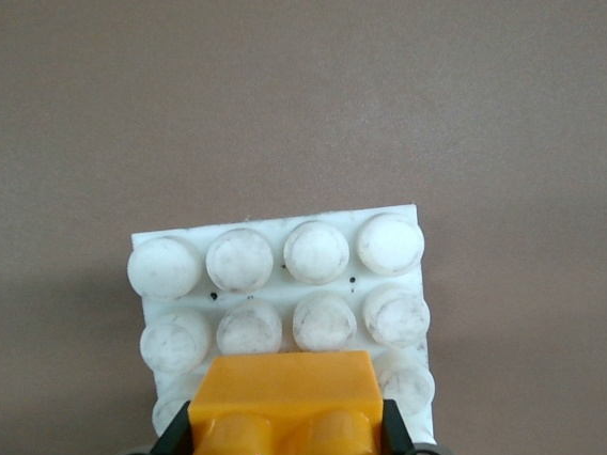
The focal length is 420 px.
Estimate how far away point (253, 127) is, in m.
0.183
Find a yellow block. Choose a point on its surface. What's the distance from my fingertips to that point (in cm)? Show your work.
Where the fingertips would meet: at (291, 417), depth ~ 16.4 cm
Yellow block: at (294, 417), depth ~ 13.5 cm
Ahead = object depth - fingertip depth = 13.5 - 16.4 = -2.9 cm
Right of the fingertips ~ 0.3 cm
Down from the fingertips ~ -1.1 cm
Straight-line distance = sqrt(ahead**2 + right**2 + down**2) = sqrt((-2.9)**2 + 0.3**2 + (-1.1)**2) = 3.1 cm
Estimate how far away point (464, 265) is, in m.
0.194
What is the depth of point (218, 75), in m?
0.178
